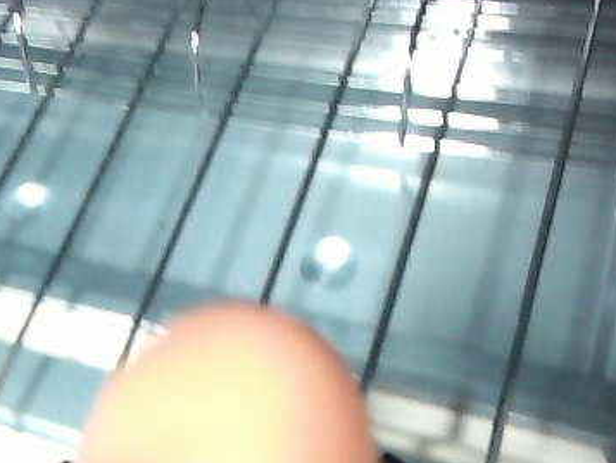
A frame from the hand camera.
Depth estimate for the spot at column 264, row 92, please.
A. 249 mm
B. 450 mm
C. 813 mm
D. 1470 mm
A.
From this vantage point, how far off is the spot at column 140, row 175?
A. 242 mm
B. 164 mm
A.
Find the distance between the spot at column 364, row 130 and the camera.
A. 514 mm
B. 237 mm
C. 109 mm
B.
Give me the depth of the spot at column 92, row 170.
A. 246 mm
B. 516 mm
A.
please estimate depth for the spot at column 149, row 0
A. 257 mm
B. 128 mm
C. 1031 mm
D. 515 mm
A.
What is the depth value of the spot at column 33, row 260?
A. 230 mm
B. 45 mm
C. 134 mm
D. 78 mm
A.
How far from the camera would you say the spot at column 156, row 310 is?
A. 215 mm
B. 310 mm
A.
